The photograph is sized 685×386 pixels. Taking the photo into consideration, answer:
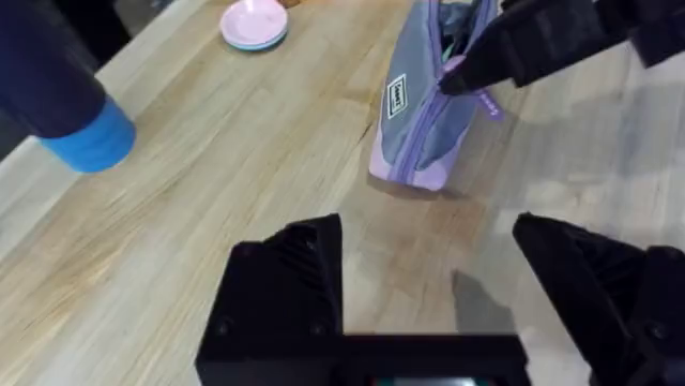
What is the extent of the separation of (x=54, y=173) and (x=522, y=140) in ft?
1.550

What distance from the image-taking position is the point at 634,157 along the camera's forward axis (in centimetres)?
38.3

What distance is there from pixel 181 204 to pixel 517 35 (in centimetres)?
30.9

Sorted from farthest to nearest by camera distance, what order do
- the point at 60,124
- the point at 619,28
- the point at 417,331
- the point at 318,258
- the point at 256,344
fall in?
the point at 60,124
the point at 417,331
the point at 619,28
the point at 318,258
the point at 256,344

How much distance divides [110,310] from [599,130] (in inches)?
19.32

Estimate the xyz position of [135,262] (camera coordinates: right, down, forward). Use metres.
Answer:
(-0.180, 0.057, 0.344)

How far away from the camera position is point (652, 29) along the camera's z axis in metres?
0.174

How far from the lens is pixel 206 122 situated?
41.5cm

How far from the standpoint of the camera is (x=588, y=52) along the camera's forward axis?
185mm

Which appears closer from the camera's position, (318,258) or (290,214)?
(318,258)

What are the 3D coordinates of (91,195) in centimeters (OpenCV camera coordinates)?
(-24.0, -0.1, 37.7)

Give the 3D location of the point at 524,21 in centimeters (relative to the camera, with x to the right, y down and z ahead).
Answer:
(9.1, -8.5, 19.0)

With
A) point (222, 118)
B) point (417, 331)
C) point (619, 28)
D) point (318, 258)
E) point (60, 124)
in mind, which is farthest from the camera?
point (222, 118)

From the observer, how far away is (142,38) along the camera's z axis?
0.478m

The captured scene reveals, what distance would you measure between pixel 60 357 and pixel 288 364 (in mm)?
309

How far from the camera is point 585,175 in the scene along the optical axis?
1.230ft

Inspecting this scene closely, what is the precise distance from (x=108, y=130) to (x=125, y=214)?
0.267 ft

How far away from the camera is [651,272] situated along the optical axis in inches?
4.89

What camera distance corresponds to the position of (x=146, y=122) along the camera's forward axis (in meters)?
0.417

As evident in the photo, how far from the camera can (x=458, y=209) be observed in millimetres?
361

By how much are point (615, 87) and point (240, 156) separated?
410 mm

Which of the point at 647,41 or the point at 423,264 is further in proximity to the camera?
the point at 423,264

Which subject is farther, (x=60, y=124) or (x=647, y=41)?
(x=60, y=124)
